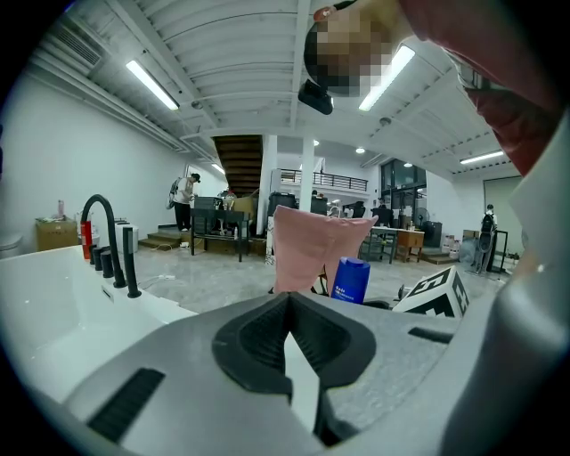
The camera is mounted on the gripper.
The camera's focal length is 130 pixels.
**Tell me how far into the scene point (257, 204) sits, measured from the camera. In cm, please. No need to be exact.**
294 centimetres

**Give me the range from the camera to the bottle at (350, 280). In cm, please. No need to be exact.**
19 centimetres

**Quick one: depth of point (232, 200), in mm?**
2525 millimetres

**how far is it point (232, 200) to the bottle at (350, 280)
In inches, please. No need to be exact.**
105 inches

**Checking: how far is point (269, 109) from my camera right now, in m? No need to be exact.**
2.10 metres

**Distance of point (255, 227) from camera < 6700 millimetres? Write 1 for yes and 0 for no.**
1

